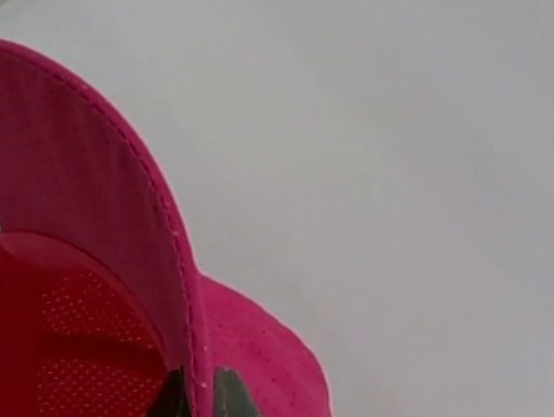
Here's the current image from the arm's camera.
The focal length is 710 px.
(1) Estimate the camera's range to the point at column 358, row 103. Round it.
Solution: 51 cm
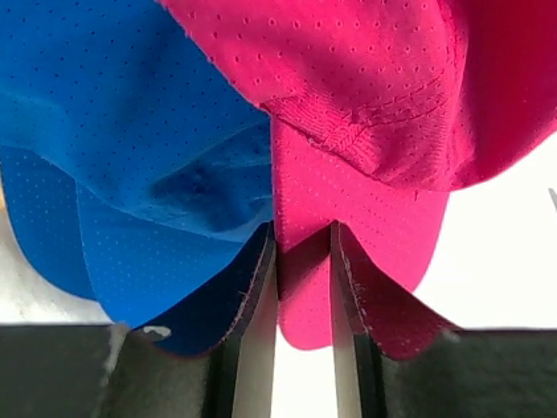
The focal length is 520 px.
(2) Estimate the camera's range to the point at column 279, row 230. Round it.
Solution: 13 cm
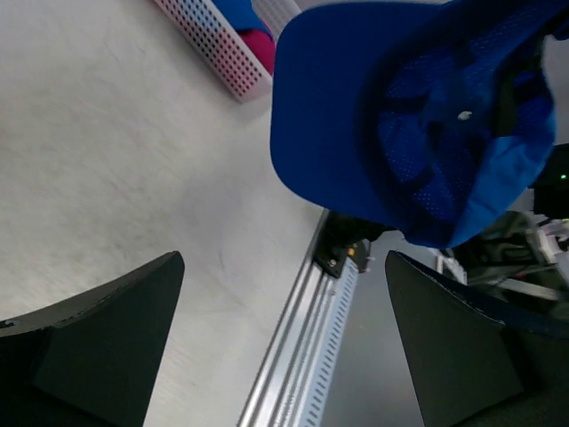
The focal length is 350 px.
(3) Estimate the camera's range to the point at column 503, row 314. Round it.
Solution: 8 cm
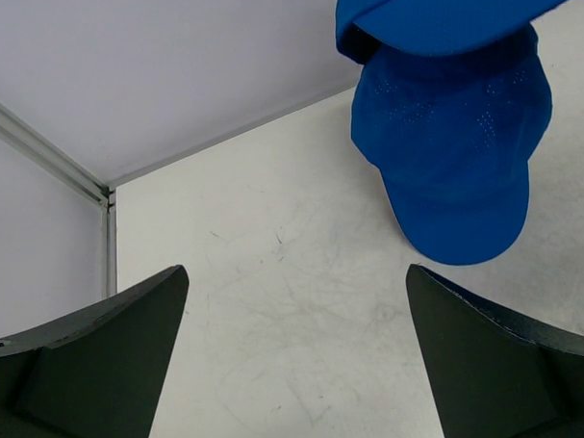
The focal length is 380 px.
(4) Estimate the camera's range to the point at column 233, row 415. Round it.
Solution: 44 cm
